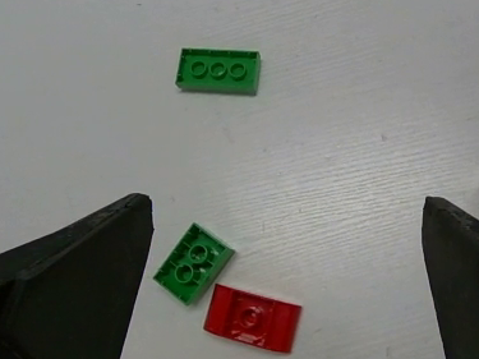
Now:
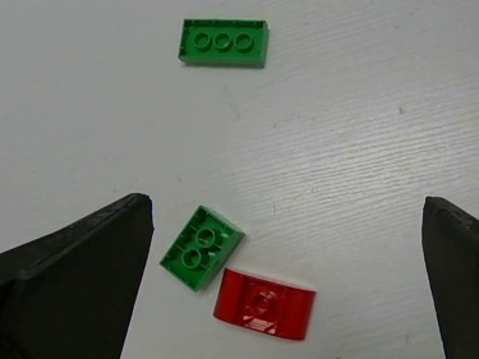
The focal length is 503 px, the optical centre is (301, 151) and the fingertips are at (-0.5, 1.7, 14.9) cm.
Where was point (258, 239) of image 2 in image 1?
[248, 256]
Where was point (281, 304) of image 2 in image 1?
[268, 318]
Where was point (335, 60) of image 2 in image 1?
[322, 90]
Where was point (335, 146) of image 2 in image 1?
[321, 169]
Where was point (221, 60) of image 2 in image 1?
[216, 87]
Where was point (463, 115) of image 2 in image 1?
[439, 143]
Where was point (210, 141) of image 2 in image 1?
[203, 162]
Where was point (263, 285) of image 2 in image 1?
[252, 300]
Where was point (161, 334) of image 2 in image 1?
[152, 347]
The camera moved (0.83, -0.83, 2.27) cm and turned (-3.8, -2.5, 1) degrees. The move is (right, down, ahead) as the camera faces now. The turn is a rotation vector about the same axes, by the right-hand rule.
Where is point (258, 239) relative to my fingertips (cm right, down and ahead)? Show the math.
In image 1: (248, 256)
Lens distortion: small
Corrected for the turn = (248, 256) rotated by (3.8, 2.5, -1) degrees = (272, 222)
Disparity in y = 222 - 239 = -17 px
Pixels from centre = 222 - 151 = 71 px
Depth = (focal length * move down - pixels from centre * move ahead) / disparity = (503 * (-0.83) - 71 * 2.27) / (-17) = (-417.49 - 161.17) / (-17) = -578.66 / (-17) = 34.0 cm
Right of the camera = (x - centre x) * depth / focal length = (258 - 301) * 34.0 / 503 = -2.9 cm
Down from the camera = (y - centre y) * depth / focal length = (239 - 151) * 34.0 / 503 = 5.9 cm
Offset = (right, down, depth) - fingertips = (-2.9, 5.9, 34.0) - (-0.5, 1.7, 14.9) = (-2.4, 4.2, 19.1) cm
Between the fingers? no
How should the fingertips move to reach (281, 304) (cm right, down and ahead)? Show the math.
In image 1: (268, 318)
Lens distortion: small
Corrected for the turn = (268, 318) rotated by (3.8, 2.5, -1) degrees = (293, 282)
Disparity in y = 282 - 304 = -22 px
Pixels from centre = 282 - 151 = 131 px
Depth = (focal length * move down - pixels from centre * move ahead) / disparity = (503 * (-0.83) - 131 * 2.27) / (-22) = (-417.49 - 297.37) / (-22) = -714.86 / (-22) = 32.5 cm
Right of the camera = (x - centre x) * depth / focal length = (281 - 301) * 32.5 / 503 = -1.3 cm
Down from the camera = (y - centre y) * depth / focal length = (304 - 151) * 32.5 / 503 = 9.9 cm
Offset = (right, down, depth) - fingertips = (-1.3, 9.9, 32.5) - (-0.5, 1.7, 14.9) = (-0.8, 8.2, 17.6) cm
Between the fingers? no
